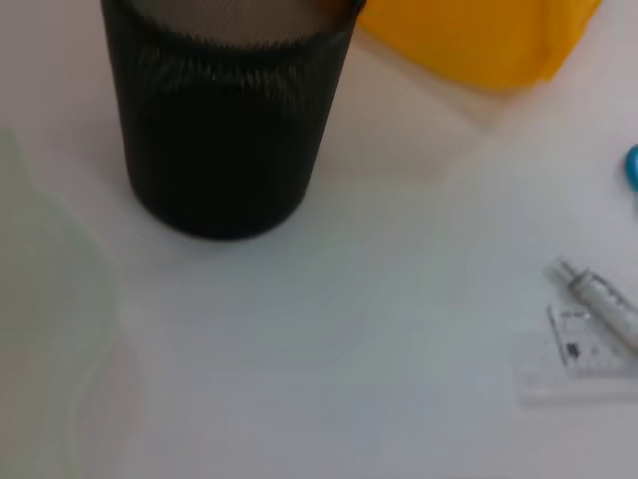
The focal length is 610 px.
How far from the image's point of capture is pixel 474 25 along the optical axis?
27.5 centimetres

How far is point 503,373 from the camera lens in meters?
0.246

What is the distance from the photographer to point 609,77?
13.27 inches

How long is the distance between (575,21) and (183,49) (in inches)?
6.45

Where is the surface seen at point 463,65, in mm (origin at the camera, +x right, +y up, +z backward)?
(73, 86, -296)

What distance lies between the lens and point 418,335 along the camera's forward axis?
0.810 ft

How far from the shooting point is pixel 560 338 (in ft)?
0.845

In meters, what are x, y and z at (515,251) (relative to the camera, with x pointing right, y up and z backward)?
(0.091, -0.004, -0.274)

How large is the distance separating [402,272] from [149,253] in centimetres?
10.5

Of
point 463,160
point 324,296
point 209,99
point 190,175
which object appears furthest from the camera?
point 463,160

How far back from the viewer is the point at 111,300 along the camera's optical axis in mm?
232

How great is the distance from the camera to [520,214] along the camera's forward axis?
28.4cm

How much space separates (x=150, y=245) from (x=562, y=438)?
179 mm

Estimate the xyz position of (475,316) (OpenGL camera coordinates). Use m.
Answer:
(0.068, -0.031, -0.256)

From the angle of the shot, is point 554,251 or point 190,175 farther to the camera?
point 554,251

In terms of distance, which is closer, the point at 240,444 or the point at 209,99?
the point at 209,99

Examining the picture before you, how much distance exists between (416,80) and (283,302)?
142mm

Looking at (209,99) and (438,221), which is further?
(438,221)

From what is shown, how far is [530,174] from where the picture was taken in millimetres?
296

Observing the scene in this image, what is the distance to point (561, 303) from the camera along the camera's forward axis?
26.6 cm

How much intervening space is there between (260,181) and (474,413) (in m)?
0.121

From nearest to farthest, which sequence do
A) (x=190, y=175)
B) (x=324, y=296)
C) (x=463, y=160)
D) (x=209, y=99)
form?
(x=209, y=99)
(x=190, y=175)
(x=324, y=296)
(x=463, y=160)

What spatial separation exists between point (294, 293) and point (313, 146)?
0.060 metres
